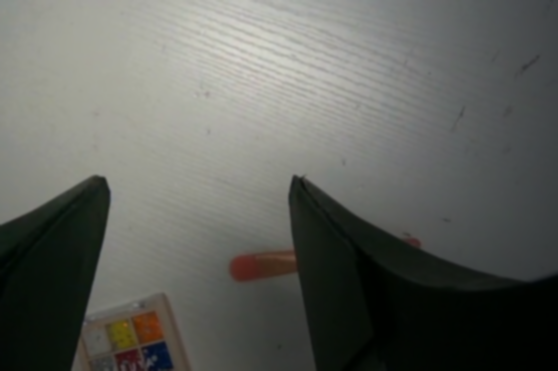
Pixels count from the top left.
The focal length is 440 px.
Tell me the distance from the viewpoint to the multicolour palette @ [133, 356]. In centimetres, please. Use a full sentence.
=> Relative to the camera, the multicolour palette @ [133, 356] sits at a depth of 27.5 cm.
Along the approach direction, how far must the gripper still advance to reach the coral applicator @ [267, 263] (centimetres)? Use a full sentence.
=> The along-axis distance from the fingertips to the coral applicator @ [267, 263] works out to 2.4 cm.
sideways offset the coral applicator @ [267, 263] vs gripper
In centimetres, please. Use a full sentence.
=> The lateral shift required before the jaws line up with the coral applicator @ [267, 263] is 3.6 cm to the right.
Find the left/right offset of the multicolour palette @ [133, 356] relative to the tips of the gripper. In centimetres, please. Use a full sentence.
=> Relative to the jaws, the side-to-side position of the multicolour palette @ [133, 356] is 4.6 cm to the left.
